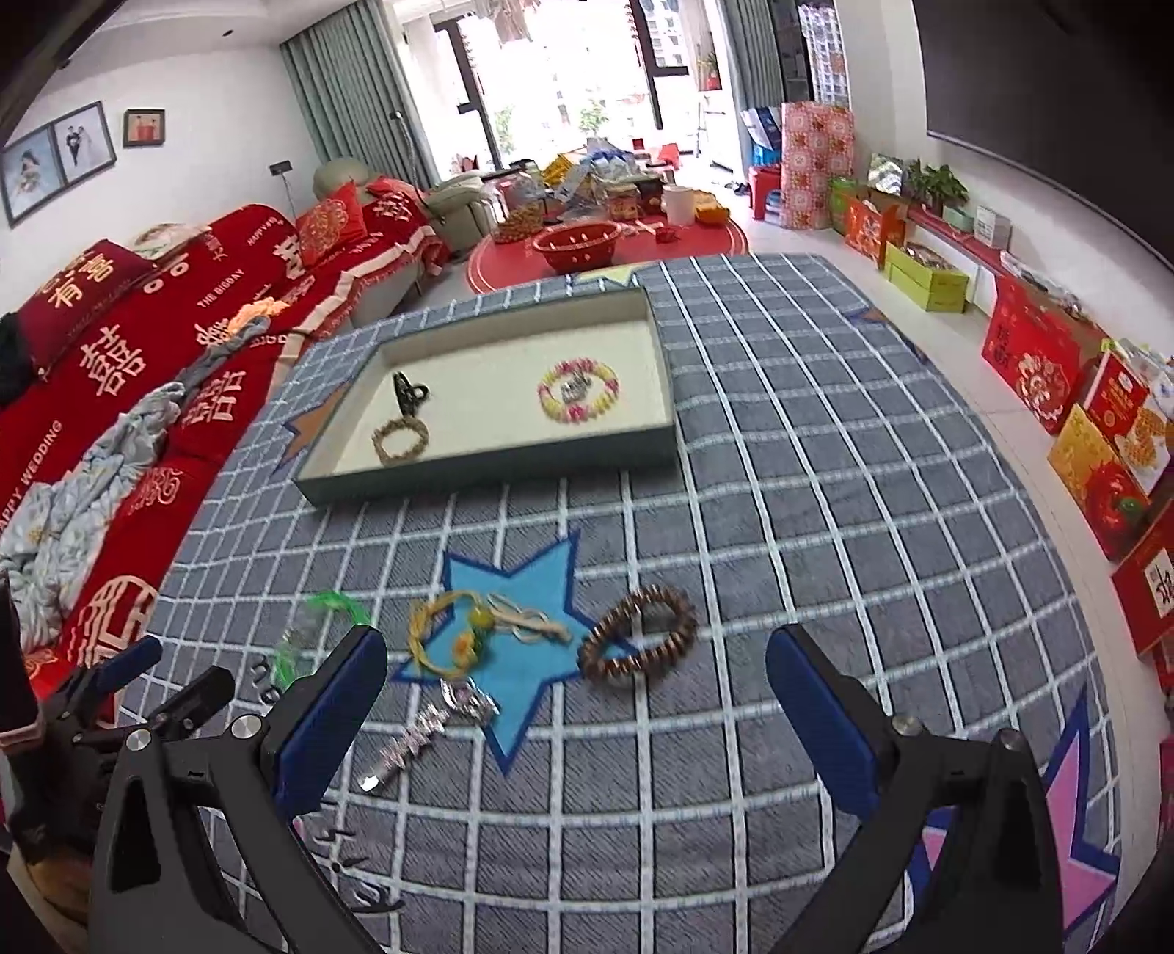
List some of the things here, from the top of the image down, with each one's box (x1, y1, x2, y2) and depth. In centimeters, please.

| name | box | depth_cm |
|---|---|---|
| red cushion | [364, 175, 421, 200] | 205.9 |
| red cushion | [296, 182, 367, 268] | 166.7 |
| red plastic basket | [533, 221, 622, 274] | 74.7 |
| shallow rectangular box | [294, 288, 677, 506] | 35.3 |
| pink and yellow bracelet | [537, 358, 620, 423] | 32.6 |
| black hair clip | [393, 372, 429, 418] | 37.3 |
| brown beaded bracelet | [578, 585, 697, 680] | 20.2 |
| yellow bracelet | [407, 590, 572, 680] | 22.8 |
| green bracelet | [271, 591, 371, 692] | 24.3 |

